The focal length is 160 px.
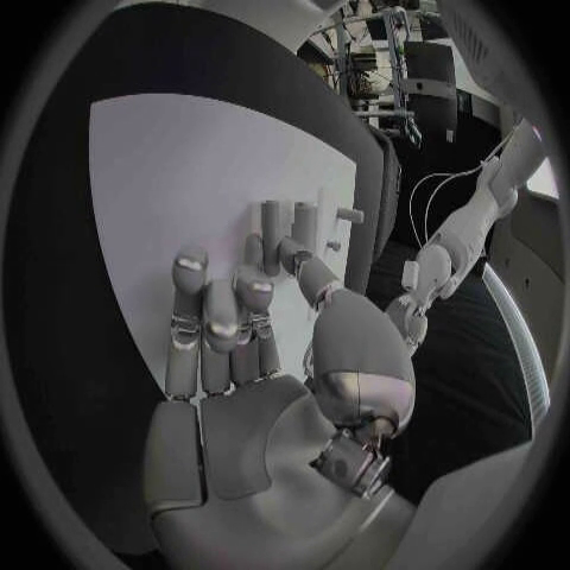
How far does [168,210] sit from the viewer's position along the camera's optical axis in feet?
0.264

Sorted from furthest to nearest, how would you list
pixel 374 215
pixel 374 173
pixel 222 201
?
pixel 374 215 > pixel 374 173 > pixel 222 201

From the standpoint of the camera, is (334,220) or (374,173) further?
(374,173)

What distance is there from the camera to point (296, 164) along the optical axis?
5.86 inches

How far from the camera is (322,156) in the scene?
17.7cm

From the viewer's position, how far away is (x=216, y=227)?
10.9 centimetres

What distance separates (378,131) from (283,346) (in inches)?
39.58

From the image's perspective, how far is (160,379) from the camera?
99 mm

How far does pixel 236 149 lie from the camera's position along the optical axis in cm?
10.1

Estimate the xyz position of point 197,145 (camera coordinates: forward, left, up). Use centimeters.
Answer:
(8.1, 5.4, 7.2)

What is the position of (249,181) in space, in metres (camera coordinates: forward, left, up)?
(0.117, 0.024, 0.066)

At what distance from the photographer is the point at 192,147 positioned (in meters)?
0.079

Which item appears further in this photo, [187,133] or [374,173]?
[374,173]

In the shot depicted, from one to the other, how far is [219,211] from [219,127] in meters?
0.050

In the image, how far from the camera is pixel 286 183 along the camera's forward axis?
0.147 m

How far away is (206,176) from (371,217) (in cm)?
51.6

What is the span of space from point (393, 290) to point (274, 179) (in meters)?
2.016

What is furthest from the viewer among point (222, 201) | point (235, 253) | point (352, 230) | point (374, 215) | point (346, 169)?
point (374, 215)

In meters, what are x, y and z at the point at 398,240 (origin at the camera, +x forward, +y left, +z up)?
(2.779, -2.471, 0.728)

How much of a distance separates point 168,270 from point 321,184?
0.616ft

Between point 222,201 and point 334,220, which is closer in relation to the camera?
point 222,201

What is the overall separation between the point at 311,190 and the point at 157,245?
16.6 cm

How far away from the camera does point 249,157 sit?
11.1cm
